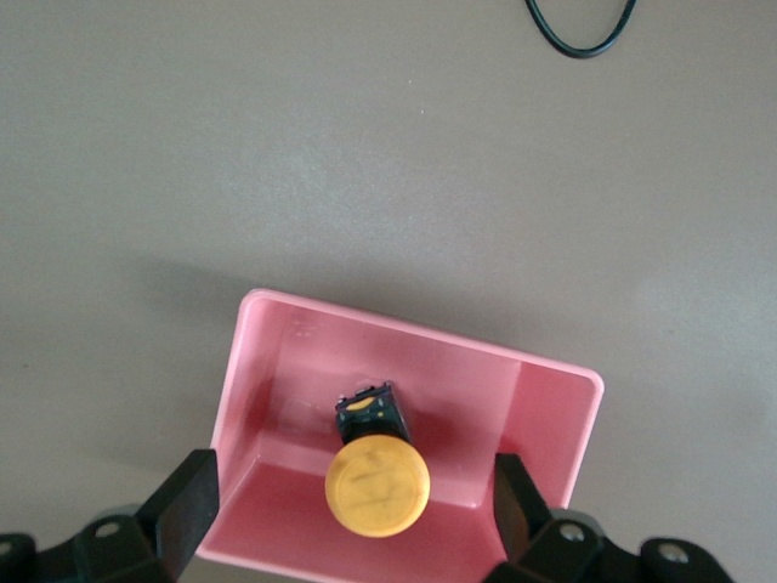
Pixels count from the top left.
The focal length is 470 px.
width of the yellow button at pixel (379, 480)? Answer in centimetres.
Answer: 3.8 centimetres
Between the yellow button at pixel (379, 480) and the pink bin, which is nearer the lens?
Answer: the yellow button
